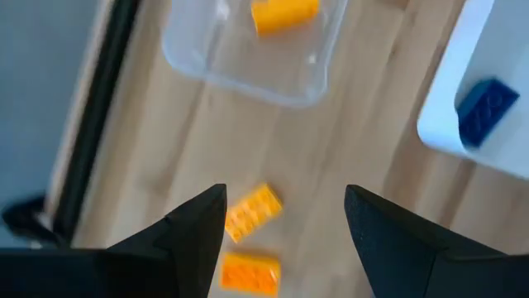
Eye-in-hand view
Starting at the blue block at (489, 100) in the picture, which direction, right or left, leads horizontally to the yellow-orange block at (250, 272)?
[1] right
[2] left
2
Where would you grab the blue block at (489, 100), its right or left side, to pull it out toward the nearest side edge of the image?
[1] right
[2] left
1
